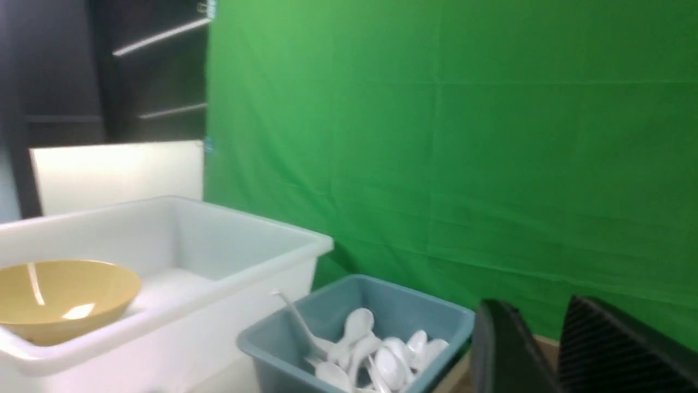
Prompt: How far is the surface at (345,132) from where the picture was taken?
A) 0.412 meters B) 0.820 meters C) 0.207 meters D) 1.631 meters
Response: B) 0.820 meters

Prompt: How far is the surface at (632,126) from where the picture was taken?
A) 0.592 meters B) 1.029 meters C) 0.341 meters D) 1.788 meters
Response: A) 0.592 meters

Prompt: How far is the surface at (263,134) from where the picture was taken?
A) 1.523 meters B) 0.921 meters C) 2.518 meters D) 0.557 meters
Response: B) 0.921 meters

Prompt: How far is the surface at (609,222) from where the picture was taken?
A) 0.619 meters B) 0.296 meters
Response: A) 0.619 meters

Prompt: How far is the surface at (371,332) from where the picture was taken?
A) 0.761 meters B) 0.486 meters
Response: A) 0.761 meters

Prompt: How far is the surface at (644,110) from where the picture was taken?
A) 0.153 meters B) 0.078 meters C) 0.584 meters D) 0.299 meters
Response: C) 0.584 meters

